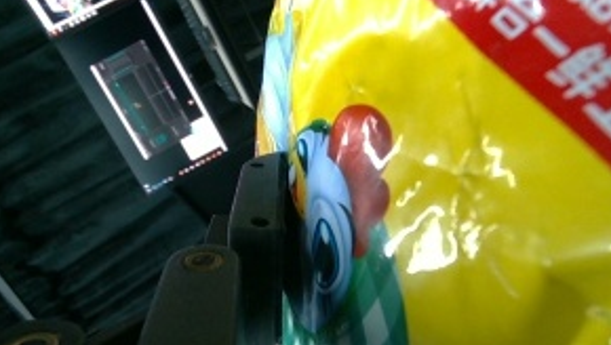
- Check whether the distance from the camera to point (97, 139) exceeds 1 metre.
(1) No (2) Yes
- (2)
- Give me the range from the camera to point (125, 264).
(1) 2.24 metres (2) 4.09 metres
- (1)
- what is distance between point (7, 110) and point (30, 261)
(1) 0.72 metres (2) 0.30 metres (3) 0.46 metres
- (1)
- How far away from the viewer does point (30, 261) sit?
(1) 22.86 metres (2) 2.16 metres (3) 4.74 metres (4) 10.41 metres
- (2)
- I need the actual distance from point (106, 188) to point (125, 264), not the on-screen one.
(1) 0.22 metres (2) 0.39 metres (3) 0.12 metres
- (2)
